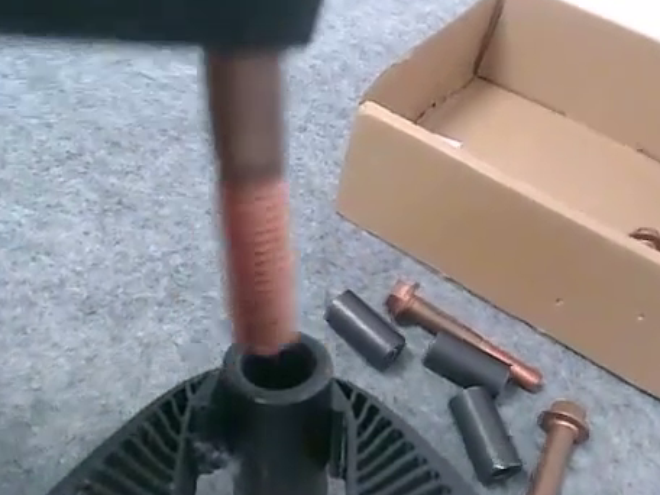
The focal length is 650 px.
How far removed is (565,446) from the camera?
26.0 cm

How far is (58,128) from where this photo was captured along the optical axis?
347mm

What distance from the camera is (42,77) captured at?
372mm

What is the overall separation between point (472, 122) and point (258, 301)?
13.10 inches

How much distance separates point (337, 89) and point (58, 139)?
0.558 ft

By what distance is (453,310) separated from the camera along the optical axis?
0.31m

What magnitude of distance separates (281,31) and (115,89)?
1.093ft

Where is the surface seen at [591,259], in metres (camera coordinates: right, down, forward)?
(0.105, 0.005, 0.267)

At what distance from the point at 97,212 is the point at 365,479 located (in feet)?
0.82

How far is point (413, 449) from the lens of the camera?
10.5 centimetres

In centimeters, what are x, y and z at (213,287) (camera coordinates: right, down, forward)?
(-5.3, 1.8, 29.5)

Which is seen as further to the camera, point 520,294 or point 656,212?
point 656,212

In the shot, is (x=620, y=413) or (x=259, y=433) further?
(x=620, y=413)

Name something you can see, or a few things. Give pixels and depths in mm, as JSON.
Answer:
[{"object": "black sleeve", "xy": [277, 426], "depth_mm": 112}]

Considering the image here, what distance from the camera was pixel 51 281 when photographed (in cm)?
28.1

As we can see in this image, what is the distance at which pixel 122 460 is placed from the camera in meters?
0.10

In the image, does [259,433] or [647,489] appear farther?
[647,489]

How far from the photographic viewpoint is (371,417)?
116 millimetres
